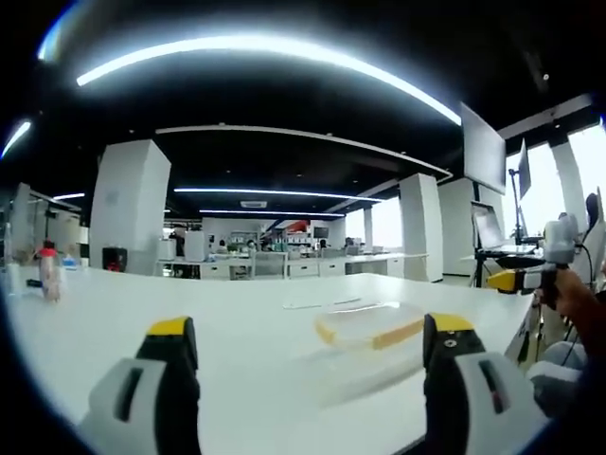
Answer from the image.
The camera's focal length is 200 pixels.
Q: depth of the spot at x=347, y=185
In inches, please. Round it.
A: 211 inches
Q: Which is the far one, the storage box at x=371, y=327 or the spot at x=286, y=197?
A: the spot at x=286, y=197
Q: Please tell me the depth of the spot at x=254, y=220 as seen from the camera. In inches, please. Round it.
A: 234 inches
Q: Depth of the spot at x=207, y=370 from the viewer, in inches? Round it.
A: 9 inches
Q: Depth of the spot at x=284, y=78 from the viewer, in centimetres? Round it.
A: 187 centimetres
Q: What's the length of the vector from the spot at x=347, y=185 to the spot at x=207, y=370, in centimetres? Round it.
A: 546 centimetres
